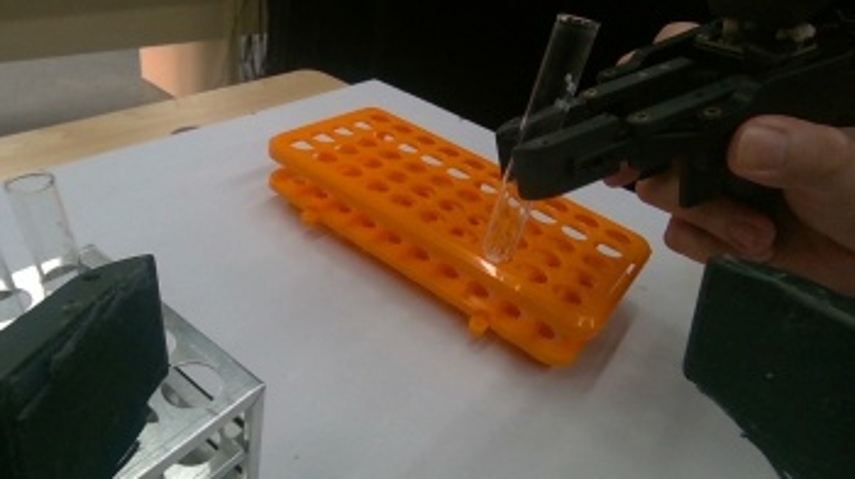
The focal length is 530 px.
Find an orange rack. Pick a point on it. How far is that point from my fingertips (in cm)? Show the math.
Where the fingertips would meet: pixel (415, 273), depth ≈ 11.2 cm
Orange rack: pixel (377, 179), depth ≈ 34.8 cm
Forward = object depth - fingertip depth = 34.8 - 11.2 = 23.6 cm
Right of the fingertips ≈ -0.4 cm
Down from the fingertips ≈ -5.7 cm
Distance = √(forward² + right² + down²) = √(23.6² + (-0.4)² + (-5.7)²) = 24.3 cm
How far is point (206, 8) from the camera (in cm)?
168.0
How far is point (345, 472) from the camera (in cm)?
23.4
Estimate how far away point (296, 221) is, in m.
0.381
